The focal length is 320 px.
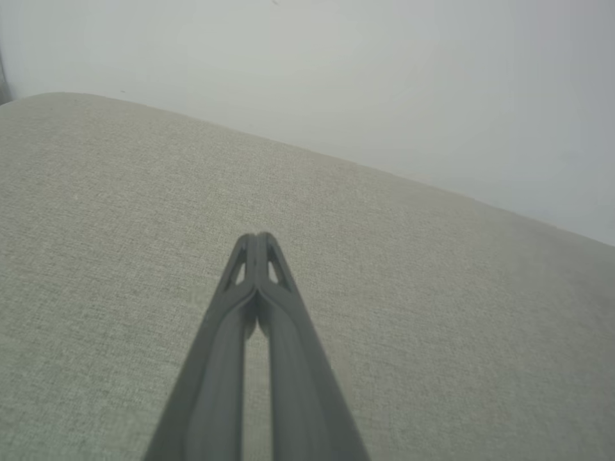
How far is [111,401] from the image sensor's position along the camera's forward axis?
149 mm

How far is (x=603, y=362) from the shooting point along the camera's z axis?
29.1cm

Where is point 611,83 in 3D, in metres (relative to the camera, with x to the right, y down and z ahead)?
(0.551, -0.266, 0.592)

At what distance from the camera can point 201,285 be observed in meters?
0.213

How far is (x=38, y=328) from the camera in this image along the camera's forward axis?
0.158 metres

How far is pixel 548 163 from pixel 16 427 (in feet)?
2.881

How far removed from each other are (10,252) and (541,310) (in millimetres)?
441

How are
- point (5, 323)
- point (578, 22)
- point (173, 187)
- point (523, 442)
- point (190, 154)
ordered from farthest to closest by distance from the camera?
1. point (578, 22)
2. point (190, 154)
3. point (173, 187)
4. point (523, 442)
5. point (5, 323)

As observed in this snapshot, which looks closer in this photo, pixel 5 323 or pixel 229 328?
pixel 229 328

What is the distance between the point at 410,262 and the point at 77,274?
0.897 ft

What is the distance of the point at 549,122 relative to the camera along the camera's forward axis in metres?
0.639

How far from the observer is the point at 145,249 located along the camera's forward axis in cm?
21.9

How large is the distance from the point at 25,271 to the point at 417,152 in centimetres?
67.4

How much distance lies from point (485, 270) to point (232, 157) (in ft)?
0.986

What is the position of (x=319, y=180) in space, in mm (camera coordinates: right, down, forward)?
(15, -61, 388)

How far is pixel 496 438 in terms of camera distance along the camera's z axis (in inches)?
8.22

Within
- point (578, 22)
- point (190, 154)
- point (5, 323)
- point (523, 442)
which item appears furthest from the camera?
point (578, 22)

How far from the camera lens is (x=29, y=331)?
0.155 m

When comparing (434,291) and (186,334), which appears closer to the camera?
(186,334)

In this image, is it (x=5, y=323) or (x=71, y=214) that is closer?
(x=5, y=323)

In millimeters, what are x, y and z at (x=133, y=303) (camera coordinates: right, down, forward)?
(-109, 46, 187)

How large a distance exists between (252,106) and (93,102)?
1.021 feet

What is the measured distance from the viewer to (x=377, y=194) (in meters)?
0.404
